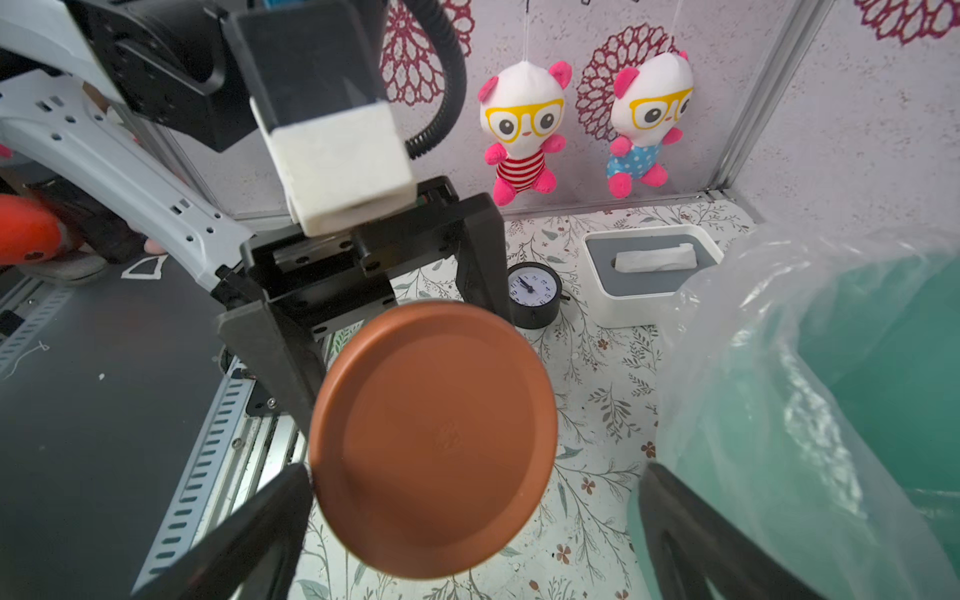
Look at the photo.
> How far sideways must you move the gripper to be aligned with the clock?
right: 8.0 cm
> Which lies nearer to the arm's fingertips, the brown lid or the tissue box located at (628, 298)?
the brown lid
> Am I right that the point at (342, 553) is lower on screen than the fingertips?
yes
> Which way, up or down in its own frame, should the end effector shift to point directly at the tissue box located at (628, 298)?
down
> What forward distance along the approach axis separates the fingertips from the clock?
37.0 cm
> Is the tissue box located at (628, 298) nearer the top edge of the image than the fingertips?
yes
